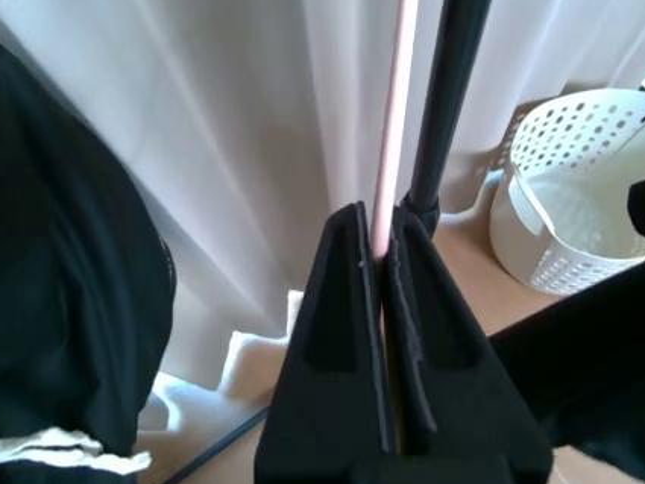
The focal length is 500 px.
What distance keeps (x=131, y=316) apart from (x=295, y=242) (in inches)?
21.39

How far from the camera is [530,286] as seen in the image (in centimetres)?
116.4

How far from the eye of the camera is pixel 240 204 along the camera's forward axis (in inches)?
27.64

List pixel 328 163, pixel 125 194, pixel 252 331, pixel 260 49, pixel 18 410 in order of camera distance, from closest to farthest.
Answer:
pixel 18 410
pixel 125 194
pixel 260 49
pixel 328 163
pixel 252 331

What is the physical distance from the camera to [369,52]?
64.1 centimetres

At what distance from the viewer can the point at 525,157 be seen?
116.3 centimetres

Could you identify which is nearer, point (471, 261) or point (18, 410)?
point (18, 410)

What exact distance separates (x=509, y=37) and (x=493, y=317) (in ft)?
2.180

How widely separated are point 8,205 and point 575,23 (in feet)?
2.873

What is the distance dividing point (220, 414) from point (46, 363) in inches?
34.97

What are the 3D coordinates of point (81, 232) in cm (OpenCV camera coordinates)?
(-16.1, -0.6, 33.6)

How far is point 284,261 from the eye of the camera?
38.93 inches

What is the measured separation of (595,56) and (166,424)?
1206mm

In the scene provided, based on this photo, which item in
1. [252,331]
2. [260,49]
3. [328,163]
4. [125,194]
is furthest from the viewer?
[252,331]

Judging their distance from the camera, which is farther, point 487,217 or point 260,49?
point 487,217

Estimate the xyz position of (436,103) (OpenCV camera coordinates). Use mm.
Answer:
(63, -76, 272)

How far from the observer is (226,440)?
1089 mm

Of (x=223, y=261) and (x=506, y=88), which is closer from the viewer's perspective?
(x=223, y=261)

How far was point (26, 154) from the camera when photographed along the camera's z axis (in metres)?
0.286

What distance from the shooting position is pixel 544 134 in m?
1.109

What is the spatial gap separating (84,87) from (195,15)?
0.130 metres

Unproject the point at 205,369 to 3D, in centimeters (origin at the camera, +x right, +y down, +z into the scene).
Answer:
(-24.2, 26.6, 104.0)

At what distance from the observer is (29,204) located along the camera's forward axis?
28.6 cm
